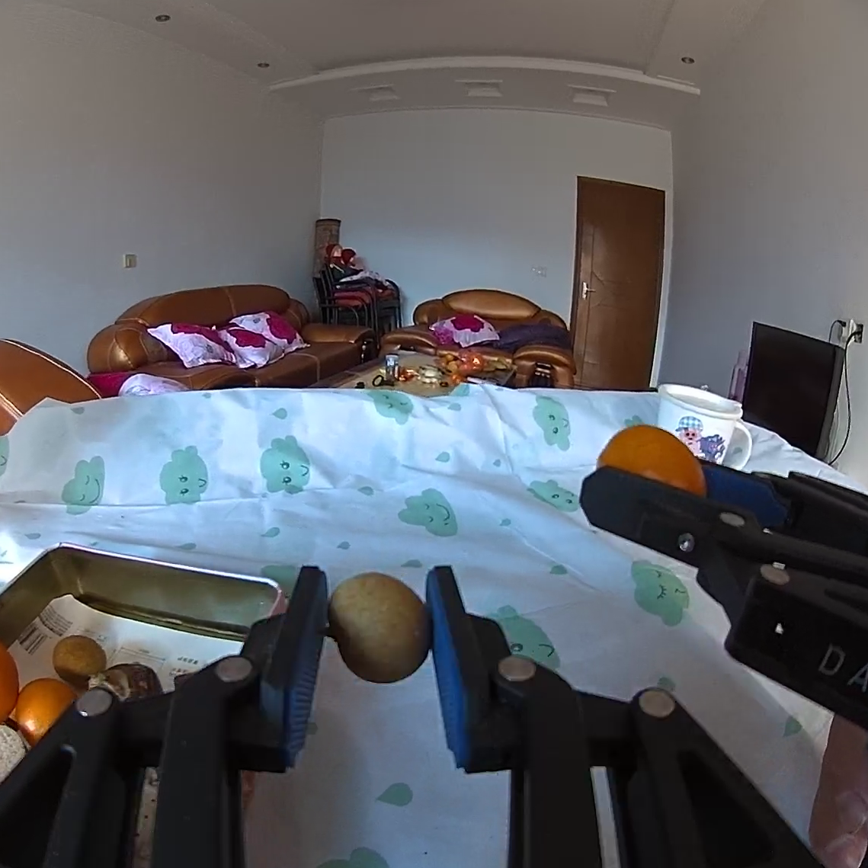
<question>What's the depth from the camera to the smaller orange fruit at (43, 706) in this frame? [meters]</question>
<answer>I'd estimate 0.135 meters.</answer>
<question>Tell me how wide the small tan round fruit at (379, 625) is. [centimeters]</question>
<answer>About 2.2 centimeters across.</answer>
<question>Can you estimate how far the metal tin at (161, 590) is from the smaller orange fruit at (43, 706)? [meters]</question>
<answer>roughly 0.096 meters</answer>
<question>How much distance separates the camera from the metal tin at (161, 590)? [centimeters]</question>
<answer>22.3 centimeters from the camera.</answer>
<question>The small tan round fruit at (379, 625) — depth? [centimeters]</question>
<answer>That's 9.9 centimeters.</answer>
